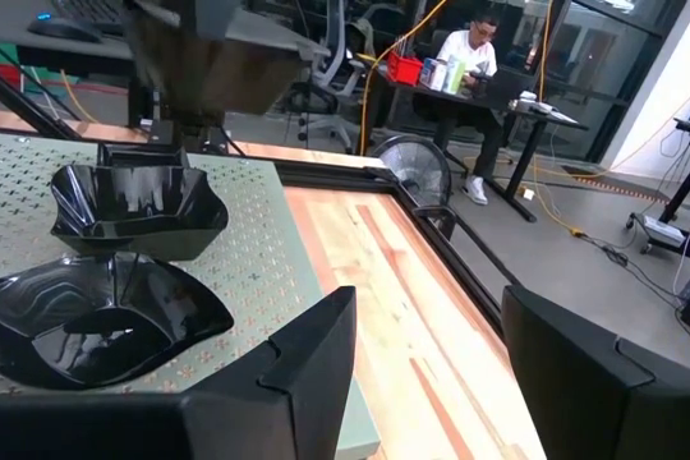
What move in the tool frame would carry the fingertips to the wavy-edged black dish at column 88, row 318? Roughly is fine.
16 centimetres to the left; 5 centimetres down; 8 centimetres forward.

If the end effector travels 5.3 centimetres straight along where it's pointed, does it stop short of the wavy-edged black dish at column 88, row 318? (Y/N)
Y.

